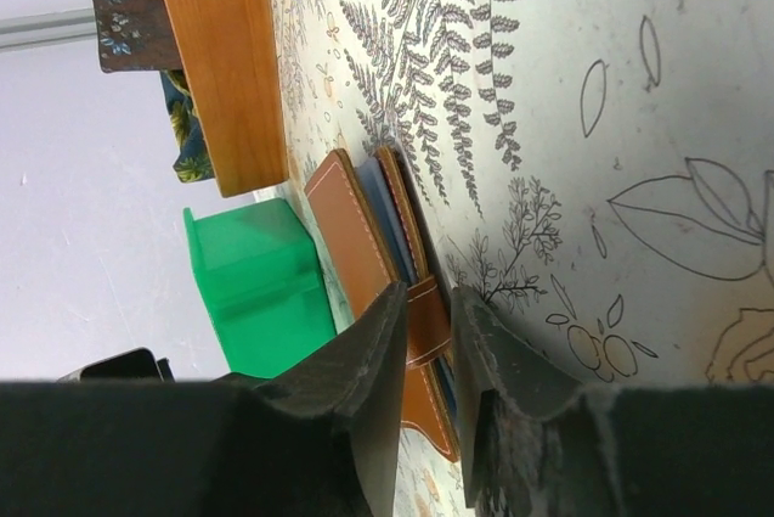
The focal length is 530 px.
aim check on the wallet seen at 361,207, tolerance 4cm
(A) No
(B) Yes
Answer:
(B) Yes
How far in the gripper's pointing direction does the wallet seen at 361,207 lie beyond the fingertips?
(A) 3.1cm
(B) 1.7cm
(C) 0.5cm
(D) 0.9cm
Answer:
(A) 3.1cm
